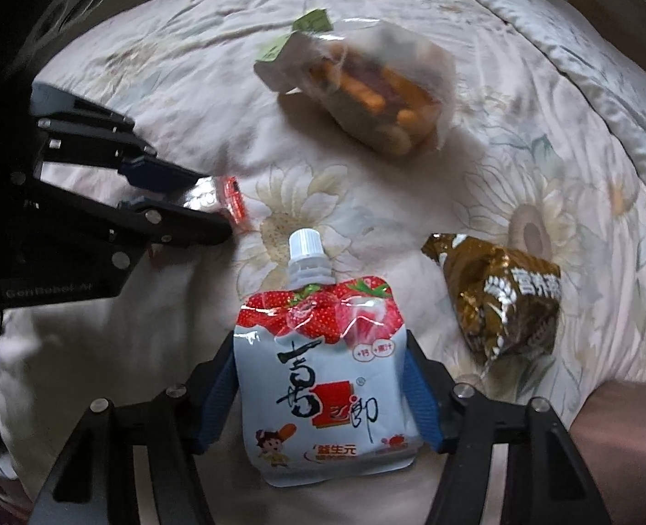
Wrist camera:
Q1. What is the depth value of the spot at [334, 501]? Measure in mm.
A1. 98 millimeters

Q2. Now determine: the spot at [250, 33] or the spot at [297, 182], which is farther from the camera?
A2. the spot at [250, 33]

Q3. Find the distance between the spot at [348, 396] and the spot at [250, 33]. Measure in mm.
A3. 286 millimeters

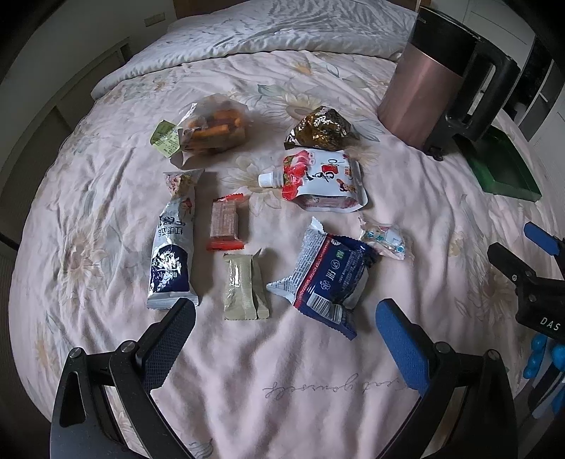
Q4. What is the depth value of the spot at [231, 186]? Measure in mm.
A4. 233 millimeters

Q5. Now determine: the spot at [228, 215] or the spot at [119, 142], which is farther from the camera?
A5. the spot at [119, 142]

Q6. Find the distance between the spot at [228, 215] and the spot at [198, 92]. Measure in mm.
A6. 315 millimeters

